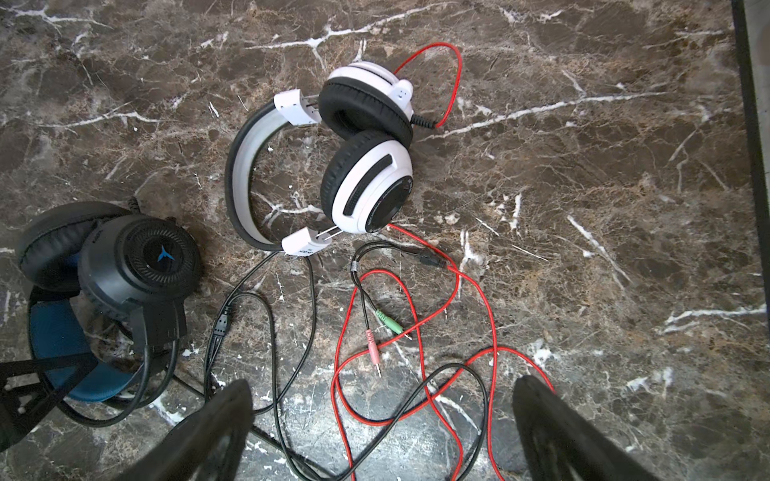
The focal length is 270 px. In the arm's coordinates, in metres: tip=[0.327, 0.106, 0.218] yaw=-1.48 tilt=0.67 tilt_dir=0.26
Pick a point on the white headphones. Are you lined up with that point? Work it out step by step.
White headphones: pixel (365, 109)
Where the gripper would land if it went straight down: (406, 323)
Error right in the picture: about -0.029 m
Error up in the picture: about 0.180 m
Picture right, in the arm's axes = (cos(yaw), sin(yaw)) = (cos(-1.48), sin(-1.48)) = (0.091, -0.996)
Picture up, in the arm's axes = (-sin(yaw), cos(yaw)) = (0.996, 0.091)
Move = error right * picture right + error up * picture up = -0.029 * (0.091, -0.996) + 0.180 * (0.996, 0.091) = (0.177, 0.045) m
Target = tip + move = (0.327, 0.106) + (0.177, 0.045) = (0.504, 0.151) m
Distance to move = sqrt(0.177^2 + 0.045^2) = 0.183 m
Lined up (within 0.02 m)? 0.183 >= 0.02, so no
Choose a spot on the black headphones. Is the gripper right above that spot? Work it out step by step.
Black headphones: pixel (97, 249)
Where the gripper would land if it went straight down: (406, 323)
Error right in the picture: about -0.271 m
Error up in the picture: about 0.068 m
Picture right, in the arm's axes = (cos(yaw), sin(yaw)) = (cos(-1.48), sin(-1.48)) = (0.091, -0.996)
Picture up, in the arm's axes = (-sin(yaw), cos(yaw)) = (0.996, 0.091)
Move = error right * picture right + error up * picture up = -0.271 * (0.091, -0.996) + 0.068 * (0.996, 0.091) = (0.043, 0.276) m
Target = tip + move = (0.327, 0.106) + (0.043, 0.276) = (0.370, 0.382) m
Distance to move = sqrt(0.043^2 + 0.276^2) = 0.279 m
Lined up (within 0.02 m)? 0.279 >= 0.02, so no
